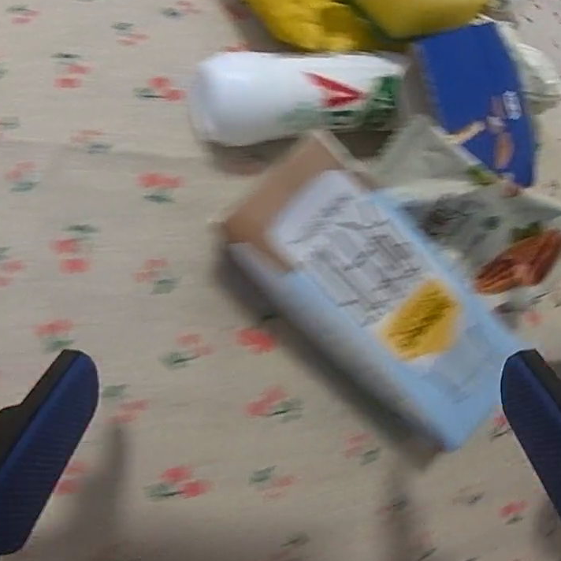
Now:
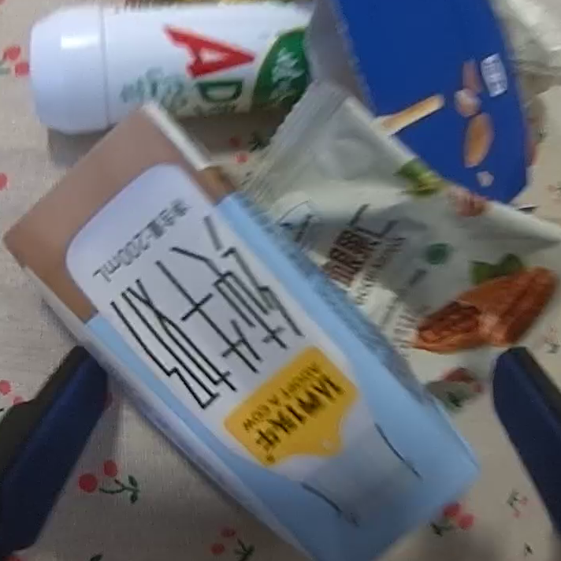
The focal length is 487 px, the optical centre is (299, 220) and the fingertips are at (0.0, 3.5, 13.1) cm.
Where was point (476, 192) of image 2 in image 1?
[513, 182]
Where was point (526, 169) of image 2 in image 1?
[533, 170]
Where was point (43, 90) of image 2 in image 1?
[222, 114]
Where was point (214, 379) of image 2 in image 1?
[370, 306]
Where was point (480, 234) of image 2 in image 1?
[517, 209]
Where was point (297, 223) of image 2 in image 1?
[398, 209]
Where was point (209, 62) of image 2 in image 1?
[335, 98]
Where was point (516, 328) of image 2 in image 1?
[540, 271]
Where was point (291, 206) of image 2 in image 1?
[395, 196]
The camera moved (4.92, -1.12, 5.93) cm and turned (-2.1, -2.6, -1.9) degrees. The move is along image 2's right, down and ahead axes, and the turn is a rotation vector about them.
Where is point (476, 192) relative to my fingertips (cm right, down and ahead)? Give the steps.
Match in image 1: (513, 182)
Lens distortion: too large to triangulate
Depth by eye ≈ 15.0 cm
Right of the camera ≈ 5.7 cm
Down from the camera ≈ -0.9 cm
From the fingertips = (right, down, depth) - fingertips = (5.7, -0.9, 15.0) - (0.0, 3.5, 13.1) = (5.7, -4.4, 1.9) cm
Between the fingers? no
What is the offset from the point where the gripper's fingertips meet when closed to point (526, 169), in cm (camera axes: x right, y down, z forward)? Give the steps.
Match in image 1: (533, 170)
Lens distortion: too large to triangulate
Depth by eye ≈ 16.5 cm
Right of the camera ≈ 8.4 cm
Down from the camera ≈ -1.9 cm
From the fingertips = (right, down, depth) - fingertips = (8.4, -1.9, 16.5) - (0.0, 3.5, 13.1) = (8.4, -5.4, 3.4) cm
Between the fingers? no
